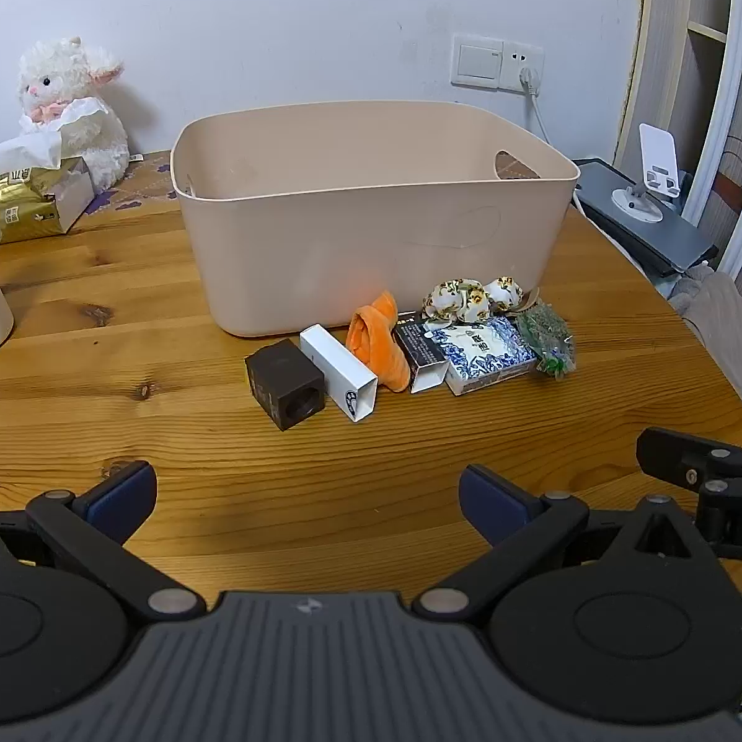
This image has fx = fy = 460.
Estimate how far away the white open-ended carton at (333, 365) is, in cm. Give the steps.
Real span ≈ 6.6 cm
Edges: (303, 331), (373, 409)
Span in pixels = sqrt((373 - 303)^2 + (409 - 331)^2) = 105 px
Depth = focal length * real span / span in pixels = 460 * 6.6 / 105 = 28.9 cm
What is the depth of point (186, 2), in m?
0.492
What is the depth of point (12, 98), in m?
0.527
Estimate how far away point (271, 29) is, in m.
0.543
